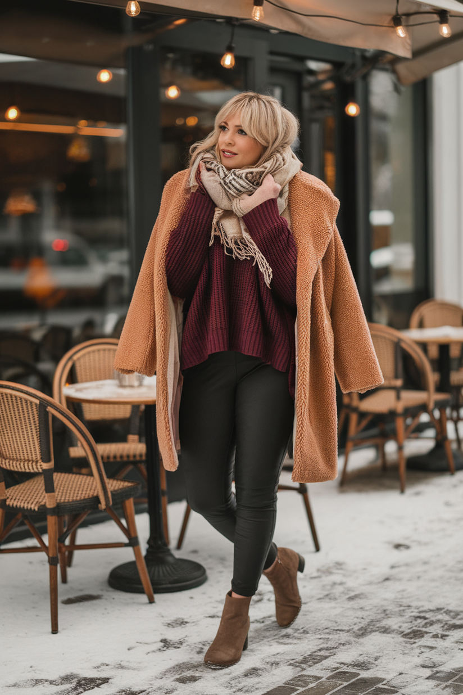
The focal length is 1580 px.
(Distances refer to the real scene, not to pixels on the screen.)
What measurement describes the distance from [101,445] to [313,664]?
2804 millimetres

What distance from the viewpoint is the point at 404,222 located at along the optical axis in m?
13.6

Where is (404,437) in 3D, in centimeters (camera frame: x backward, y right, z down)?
(-1007, 110, 57)

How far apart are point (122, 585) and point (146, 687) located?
1800mm

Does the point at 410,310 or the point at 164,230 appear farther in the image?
the point at 410,310

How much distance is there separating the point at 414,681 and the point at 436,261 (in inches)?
381

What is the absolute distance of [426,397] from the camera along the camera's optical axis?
10.2m

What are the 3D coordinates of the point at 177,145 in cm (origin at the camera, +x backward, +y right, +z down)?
(-949, -33, -121)

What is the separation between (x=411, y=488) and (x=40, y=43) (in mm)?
3671

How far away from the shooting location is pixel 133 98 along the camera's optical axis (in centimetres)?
899

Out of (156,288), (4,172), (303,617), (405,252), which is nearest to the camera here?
(156,288)

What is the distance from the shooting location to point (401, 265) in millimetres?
13516

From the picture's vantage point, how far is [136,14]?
699 centimetres

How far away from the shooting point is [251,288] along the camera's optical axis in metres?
4.81

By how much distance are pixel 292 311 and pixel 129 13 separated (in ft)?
7.89

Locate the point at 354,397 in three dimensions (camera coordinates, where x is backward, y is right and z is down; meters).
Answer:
(-10.07, 0.78, 0.32)

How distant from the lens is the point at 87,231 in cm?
889

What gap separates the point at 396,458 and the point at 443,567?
466 cm

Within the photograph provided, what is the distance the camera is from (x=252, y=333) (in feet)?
15.6

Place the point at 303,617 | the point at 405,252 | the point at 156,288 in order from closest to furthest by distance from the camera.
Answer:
the point at 156,288 → the point at 303,617 → the point at 405,252

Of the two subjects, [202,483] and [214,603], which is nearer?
[202,483]

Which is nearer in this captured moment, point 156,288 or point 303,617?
point 156,288

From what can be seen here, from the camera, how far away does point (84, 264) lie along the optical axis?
8865 mm
